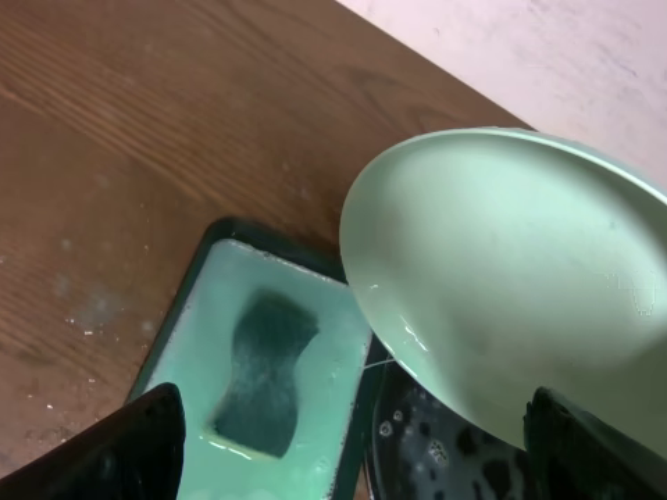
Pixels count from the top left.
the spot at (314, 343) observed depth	419 millimeters
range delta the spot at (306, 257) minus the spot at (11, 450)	115 millimeters
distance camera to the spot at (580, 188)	151 millimeters
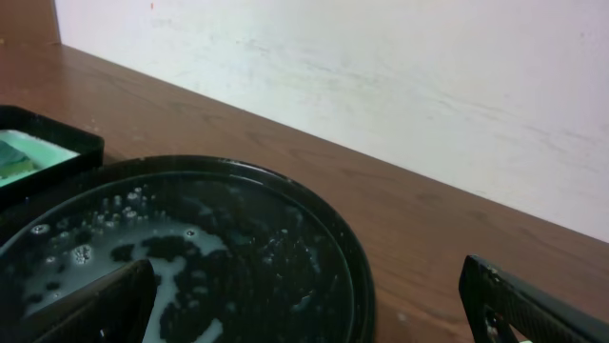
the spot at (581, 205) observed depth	506 millimeters
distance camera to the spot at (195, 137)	540 millimeters
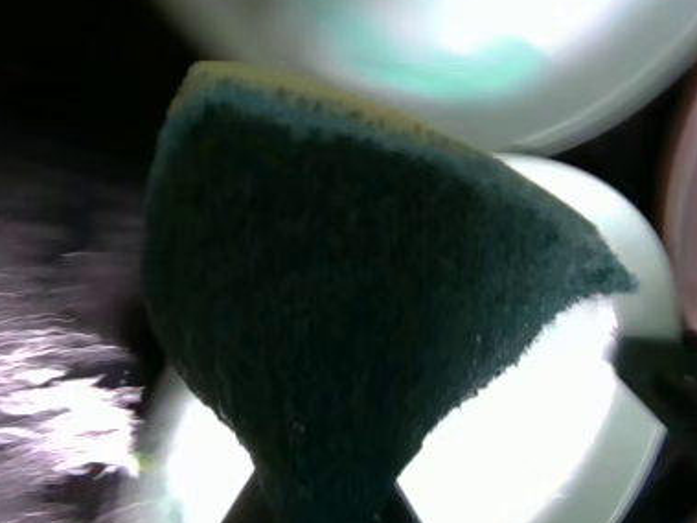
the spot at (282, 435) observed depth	67 millimeters
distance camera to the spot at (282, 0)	137 millimeters
